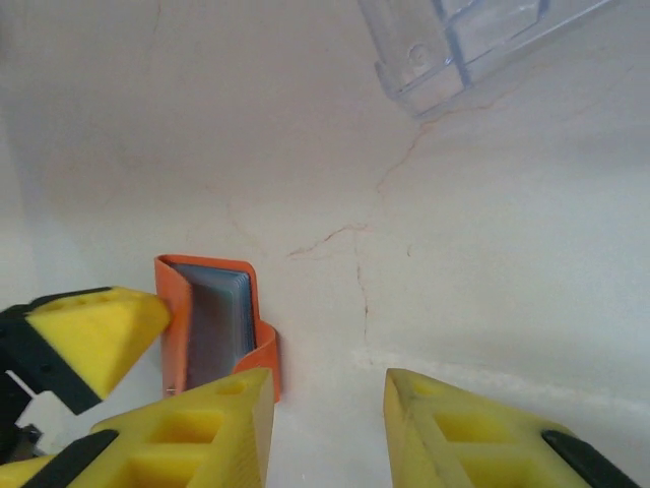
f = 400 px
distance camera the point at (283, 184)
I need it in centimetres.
Roughly 18.1 cm.
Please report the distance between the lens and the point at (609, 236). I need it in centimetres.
Roughly 11.5 cm.
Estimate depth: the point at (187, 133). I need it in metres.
Roughly 0.212 m.
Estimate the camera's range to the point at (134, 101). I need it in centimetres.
Roughly 23.4 cm.
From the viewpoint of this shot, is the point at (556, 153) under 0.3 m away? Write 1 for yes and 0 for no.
1
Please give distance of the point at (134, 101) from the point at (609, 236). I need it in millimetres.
Roughly 243 mm.
